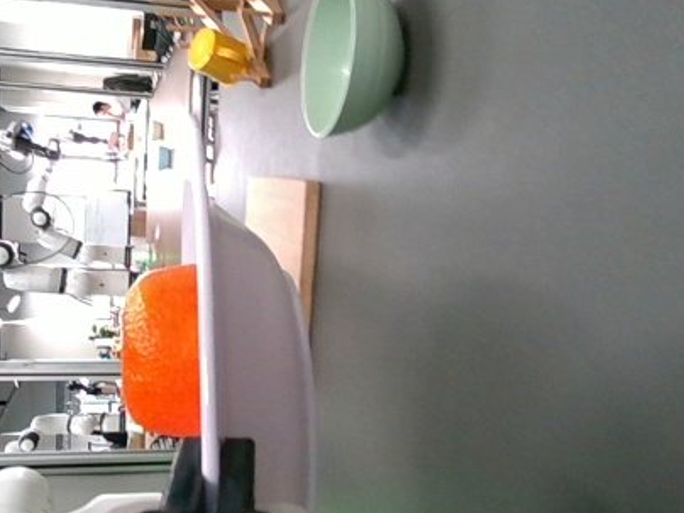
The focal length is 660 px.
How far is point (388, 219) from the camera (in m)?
0.543
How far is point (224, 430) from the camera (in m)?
0.158
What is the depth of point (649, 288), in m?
0.275
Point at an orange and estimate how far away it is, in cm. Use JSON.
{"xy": [161, 369], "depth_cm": 21.2}
